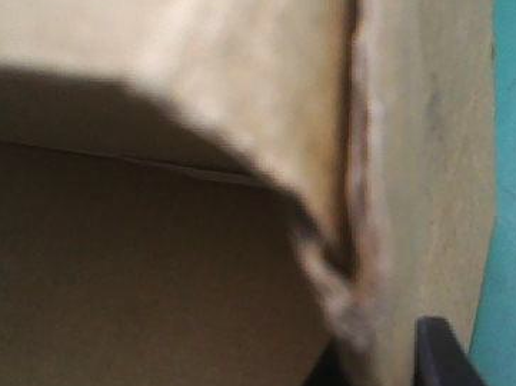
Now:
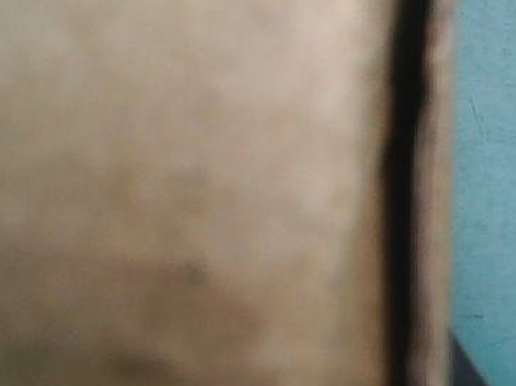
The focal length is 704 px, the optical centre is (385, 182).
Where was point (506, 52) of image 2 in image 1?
out of view
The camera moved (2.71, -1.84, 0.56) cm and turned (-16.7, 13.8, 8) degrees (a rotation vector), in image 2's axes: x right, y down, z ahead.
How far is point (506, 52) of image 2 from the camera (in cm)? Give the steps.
Same point in image 1: out of view, so can't triangulate
Depth by eye: about 22.7 cm
